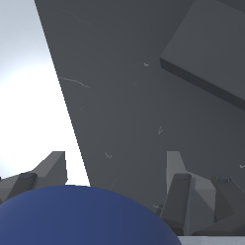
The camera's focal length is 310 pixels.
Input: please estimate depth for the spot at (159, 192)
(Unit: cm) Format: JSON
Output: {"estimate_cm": 21.3}
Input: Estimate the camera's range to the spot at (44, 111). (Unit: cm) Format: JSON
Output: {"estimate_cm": 24.5}
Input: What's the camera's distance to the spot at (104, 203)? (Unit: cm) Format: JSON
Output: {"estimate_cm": 6.8}
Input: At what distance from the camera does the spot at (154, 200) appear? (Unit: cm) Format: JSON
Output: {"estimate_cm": 21.3}
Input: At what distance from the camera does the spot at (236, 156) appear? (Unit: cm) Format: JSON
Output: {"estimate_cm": 20.8}
